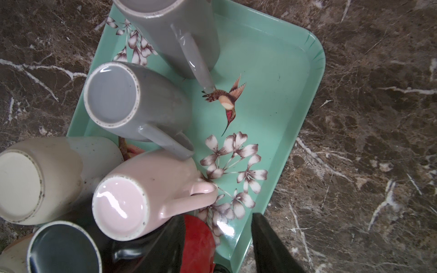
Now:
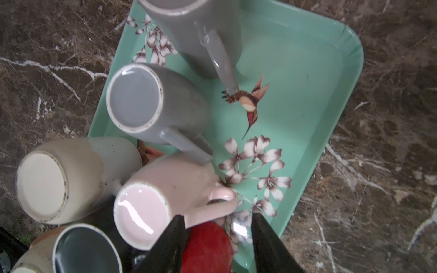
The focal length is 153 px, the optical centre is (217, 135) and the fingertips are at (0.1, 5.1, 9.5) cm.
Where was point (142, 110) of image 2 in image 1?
[120, 106]
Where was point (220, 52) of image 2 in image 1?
[195, 53]
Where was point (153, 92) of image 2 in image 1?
[130, 89]
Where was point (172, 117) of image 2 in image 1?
[151, 113]
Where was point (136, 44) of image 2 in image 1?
[117, 44]
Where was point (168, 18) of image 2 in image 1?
[144, 21]
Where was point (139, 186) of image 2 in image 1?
[117, 179]
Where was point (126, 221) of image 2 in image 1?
[105, 213]
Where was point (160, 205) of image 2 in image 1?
[138, 195]
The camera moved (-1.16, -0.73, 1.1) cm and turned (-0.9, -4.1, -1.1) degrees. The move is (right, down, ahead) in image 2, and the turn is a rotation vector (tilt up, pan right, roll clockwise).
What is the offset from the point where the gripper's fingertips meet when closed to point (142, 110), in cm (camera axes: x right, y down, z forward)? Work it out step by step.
Same point in image 1: (120, 106)
Lens distortion: small
Corrected for the turn = (120, 106) rotated by (0.9, 4.1, 1.1) degrees = (135, 103)
Parallax in x = 135 − 142 = -7 px, too small to triangulate
Depth ≈ 12.3 cm
Right of the camera = (x − centre x) × depth ÷ focal length = (142 − 217) × 12.3 ÷ 153 = -6.0 cm
Down from the camera = (y − centre y) × depth ÷ focal length = (110 − 135) × 12.3 ÷ 153 = -2.0 cm
Offset = (right, down, depth) − fingertips = (-6.0, -2.0, 12.3) − (0.1, 5.1, 9.5) = (-6.1, -7.1, 2.8) cm
Between the fingers? no
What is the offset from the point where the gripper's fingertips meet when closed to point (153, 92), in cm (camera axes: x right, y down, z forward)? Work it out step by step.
Same point in image 1: (130, 89)
Lens distortion: small
Corrected for the turn = (130, 89) rotated by (0.9, 4.1, 1.1) degrees = (144, 87)
Parallax in x = 144 − 153 = -9 px, too small to triangulate
Depth ≈ 12.0 cm
Right of the camera ≈ -5.1 cm
Down from the camera ≈ -3.1 cm
Offset = (right, down, depth) − fingertips = (-5.1, -3.1, 12.0) − (0.1, 5.1, 9.5) = (-5.2, -8.2, 2.5) cm
Between the fingers? no
